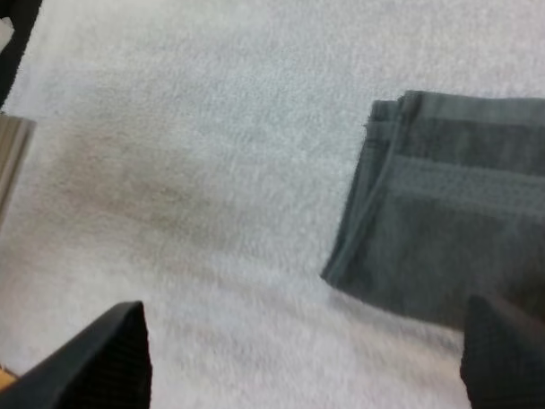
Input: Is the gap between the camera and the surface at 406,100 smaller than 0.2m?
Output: no
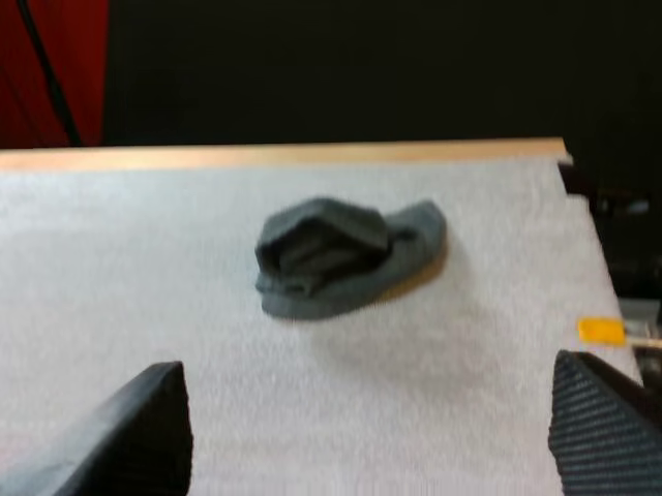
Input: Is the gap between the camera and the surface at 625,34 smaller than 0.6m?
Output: no
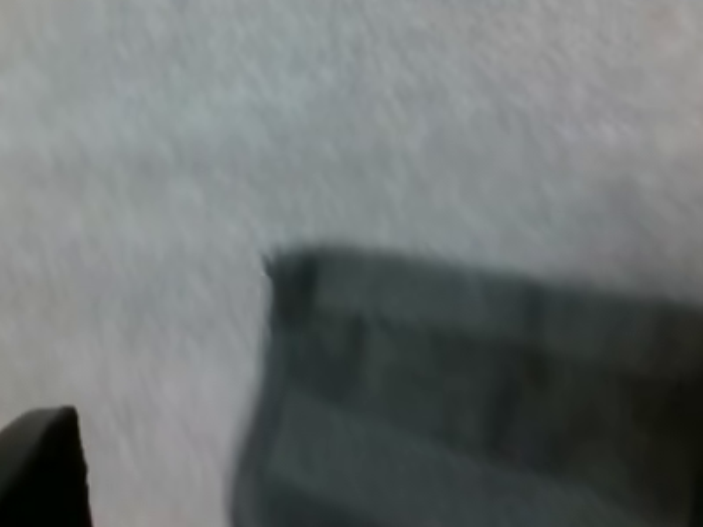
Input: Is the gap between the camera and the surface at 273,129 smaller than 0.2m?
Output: no
